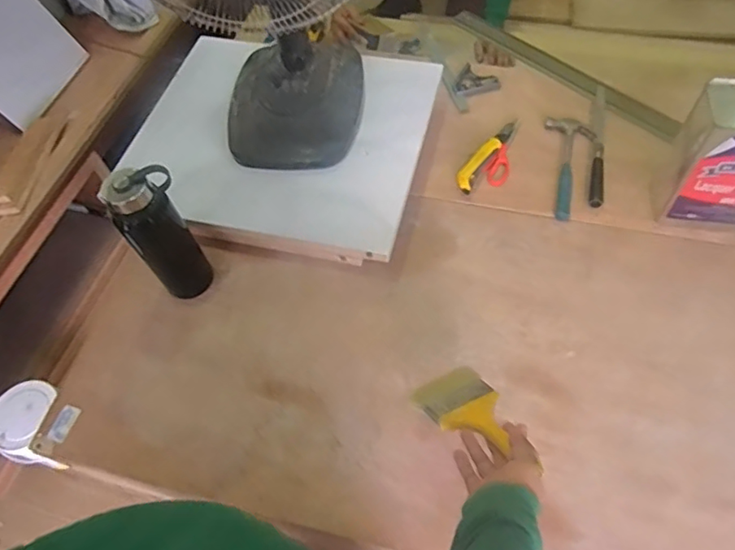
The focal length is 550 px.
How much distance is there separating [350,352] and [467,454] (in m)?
0.27

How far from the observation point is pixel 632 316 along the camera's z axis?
0.88 meters

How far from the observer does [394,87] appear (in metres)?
1.03

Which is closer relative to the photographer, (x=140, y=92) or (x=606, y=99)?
(x=606, y=99)

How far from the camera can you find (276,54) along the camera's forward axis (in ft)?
3.35

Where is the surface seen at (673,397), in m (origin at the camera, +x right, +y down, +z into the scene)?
(0.457, 0.183, 0.812)

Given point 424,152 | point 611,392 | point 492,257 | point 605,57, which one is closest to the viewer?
point 611,392

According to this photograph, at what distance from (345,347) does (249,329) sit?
0.16 meters

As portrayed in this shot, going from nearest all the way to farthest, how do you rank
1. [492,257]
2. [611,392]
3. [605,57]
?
[611,392] < [492,257] < [605,57]

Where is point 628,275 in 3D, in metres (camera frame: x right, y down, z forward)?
(0.439, 0.001, 0.914)

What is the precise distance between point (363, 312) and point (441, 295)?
0.444 ft

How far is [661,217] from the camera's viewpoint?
95.0 cm

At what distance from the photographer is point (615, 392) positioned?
0.81 metres

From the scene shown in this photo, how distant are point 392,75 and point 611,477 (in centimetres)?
77.5

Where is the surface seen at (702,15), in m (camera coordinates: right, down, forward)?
(1.195, -0.924, 1.916)

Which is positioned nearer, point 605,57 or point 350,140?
point 350,140

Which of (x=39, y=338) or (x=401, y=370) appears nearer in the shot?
(x=401, y=370)

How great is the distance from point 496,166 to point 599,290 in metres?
0.30

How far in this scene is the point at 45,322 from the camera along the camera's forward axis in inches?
59.64

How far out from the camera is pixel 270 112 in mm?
980

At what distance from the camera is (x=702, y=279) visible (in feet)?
2.96

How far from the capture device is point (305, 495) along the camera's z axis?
78.1cm

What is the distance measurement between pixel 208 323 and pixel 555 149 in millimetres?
711
